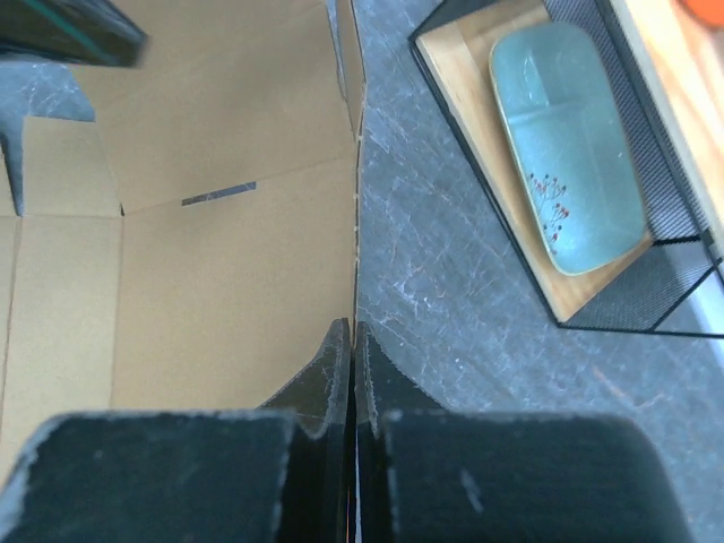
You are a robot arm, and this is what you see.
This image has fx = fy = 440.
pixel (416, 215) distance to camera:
37.4 centimetres
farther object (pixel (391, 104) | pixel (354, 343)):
pixel (391, 104)
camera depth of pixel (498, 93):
36.4 centimetres
